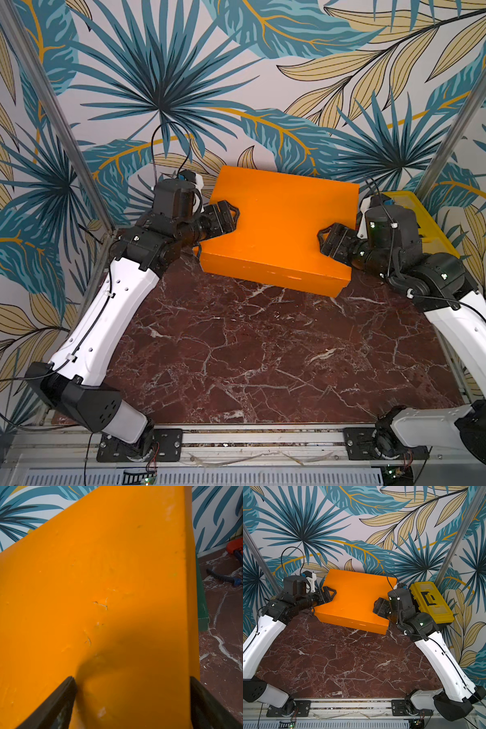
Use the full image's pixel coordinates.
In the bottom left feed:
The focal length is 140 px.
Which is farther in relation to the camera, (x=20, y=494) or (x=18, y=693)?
(x=20, y=494)

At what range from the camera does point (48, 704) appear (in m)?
0.073

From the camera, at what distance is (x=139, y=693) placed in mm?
81

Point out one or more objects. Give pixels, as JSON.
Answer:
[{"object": "dark green shoebox", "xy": [201, 595]}]

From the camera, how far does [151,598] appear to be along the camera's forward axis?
8.5cm

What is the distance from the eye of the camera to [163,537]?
0.087m

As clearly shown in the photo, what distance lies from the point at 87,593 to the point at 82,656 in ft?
0.152

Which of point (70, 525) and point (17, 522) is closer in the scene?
point (70, 525)

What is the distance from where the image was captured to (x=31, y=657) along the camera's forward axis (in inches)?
5.53

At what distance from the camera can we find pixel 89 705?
3.80 inches

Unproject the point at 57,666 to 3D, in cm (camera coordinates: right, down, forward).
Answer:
(-5.3, 4.6, 11.8)

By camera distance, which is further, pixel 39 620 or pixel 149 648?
pixel 39 620

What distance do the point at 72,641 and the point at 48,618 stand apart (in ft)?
0.137

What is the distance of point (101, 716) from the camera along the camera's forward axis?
0.296 ft

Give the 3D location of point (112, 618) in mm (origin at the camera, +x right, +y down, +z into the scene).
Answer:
(-6, 7, 98)

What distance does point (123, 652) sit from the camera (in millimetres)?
90

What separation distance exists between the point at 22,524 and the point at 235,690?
0.786 meters

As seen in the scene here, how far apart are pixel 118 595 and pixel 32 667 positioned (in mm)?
111
